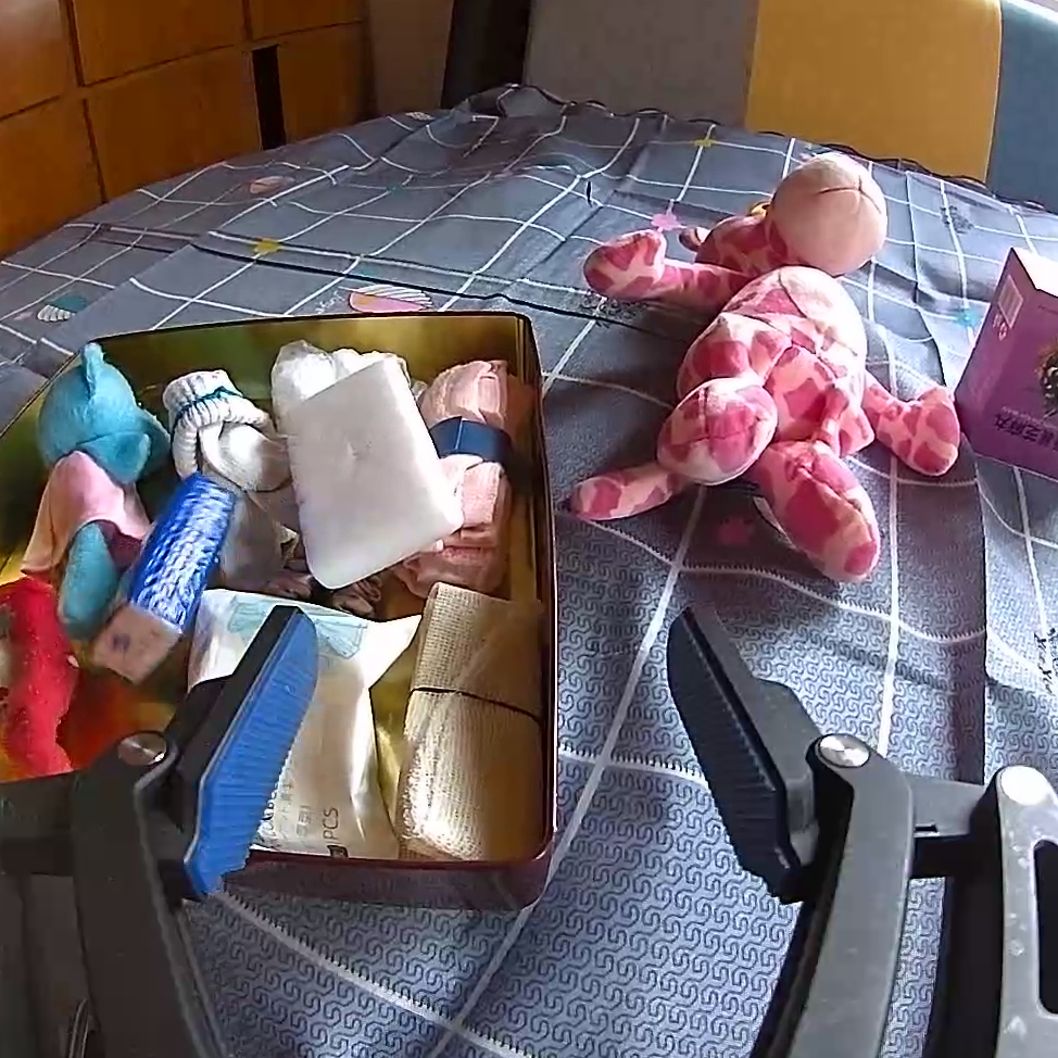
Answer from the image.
To centre the purple carton at pixel <1057, 366> in the shot, which way should the camera pan, right or left?
Answer:
right
Viewed from the camera, which direction does the pink spotted plush doll at pixel <779, 307> move if it trades places with the white sponge block at pixel <375, 499>: right or left?
Answer:
left
